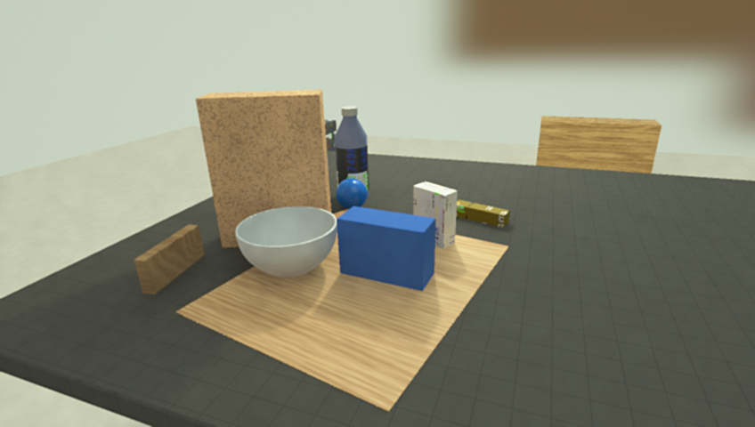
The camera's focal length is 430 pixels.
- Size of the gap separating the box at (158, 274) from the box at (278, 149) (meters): 0.03 metres
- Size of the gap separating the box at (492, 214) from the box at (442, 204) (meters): 0.08 metres
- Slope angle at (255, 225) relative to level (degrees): 81 degrees
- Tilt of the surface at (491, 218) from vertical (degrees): 0 degrees
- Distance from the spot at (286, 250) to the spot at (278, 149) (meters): 0.16 metres
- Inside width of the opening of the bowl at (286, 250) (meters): 0.13 metres
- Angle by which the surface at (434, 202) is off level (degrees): 90 degrees
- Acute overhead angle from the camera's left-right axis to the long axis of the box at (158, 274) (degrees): 77 degrees
